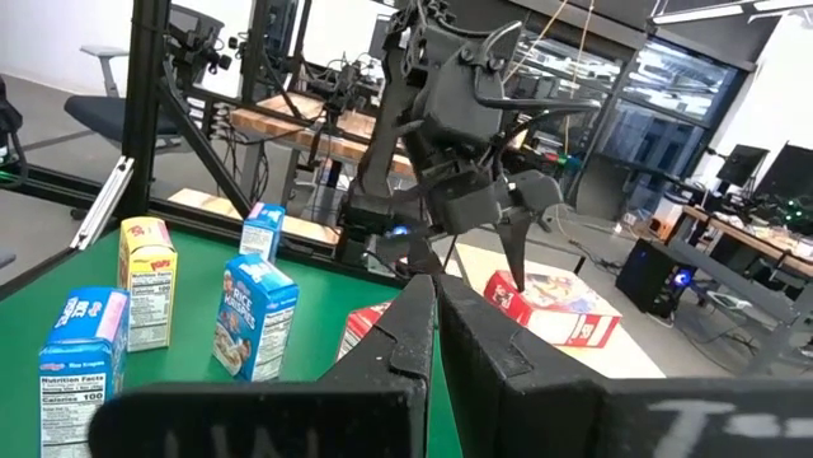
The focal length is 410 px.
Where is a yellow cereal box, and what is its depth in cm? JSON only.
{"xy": [147, 256], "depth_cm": 39.4}
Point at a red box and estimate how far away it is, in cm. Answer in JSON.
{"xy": [574, 326], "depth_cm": 45.2}
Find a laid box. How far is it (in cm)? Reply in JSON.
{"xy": [261, 293], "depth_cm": 39.7}
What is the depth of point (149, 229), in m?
0.422
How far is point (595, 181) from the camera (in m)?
4.846
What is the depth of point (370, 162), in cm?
64.9
